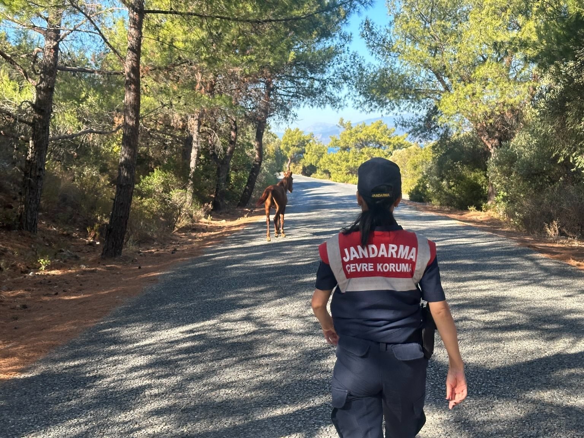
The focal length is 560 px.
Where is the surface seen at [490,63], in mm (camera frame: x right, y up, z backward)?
(7824, 6117, -21906)

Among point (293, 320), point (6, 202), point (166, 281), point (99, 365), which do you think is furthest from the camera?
point (6, 202)

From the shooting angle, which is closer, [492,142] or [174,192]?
[174,192]

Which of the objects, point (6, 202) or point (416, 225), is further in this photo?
point (416, 225)

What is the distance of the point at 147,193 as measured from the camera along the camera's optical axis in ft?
69.4

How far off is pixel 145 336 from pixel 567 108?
1098cm

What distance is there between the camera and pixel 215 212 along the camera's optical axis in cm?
2659

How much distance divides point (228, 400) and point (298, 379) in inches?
28.9

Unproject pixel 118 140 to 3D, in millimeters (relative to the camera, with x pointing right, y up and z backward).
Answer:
(-6733, 3054, -21531)

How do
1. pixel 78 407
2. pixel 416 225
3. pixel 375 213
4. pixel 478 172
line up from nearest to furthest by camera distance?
1. pixel 375 213
2. pixel 78 407
3. pixel 416 225
4. pixel 478 172

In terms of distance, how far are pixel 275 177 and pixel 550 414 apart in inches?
1994

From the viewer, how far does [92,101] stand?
1628 centimetres

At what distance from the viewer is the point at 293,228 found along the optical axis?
18531mm

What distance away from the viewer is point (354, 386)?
250cm

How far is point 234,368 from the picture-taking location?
5.37 metres

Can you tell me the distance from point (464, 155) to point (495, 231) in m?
11.5

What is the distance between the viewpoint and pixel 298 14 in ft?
41.6

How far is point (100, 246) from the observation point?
14508 mm

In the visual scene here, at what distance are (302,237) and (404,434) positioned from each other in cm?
1328

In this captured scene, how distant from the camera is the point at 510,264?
11312mm

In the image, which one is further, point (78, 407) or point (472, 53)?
point (472, 53)

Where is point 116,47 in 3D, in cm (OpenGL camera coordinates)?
(-459, 449, -1458)

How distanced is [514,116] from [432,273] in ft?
77.9
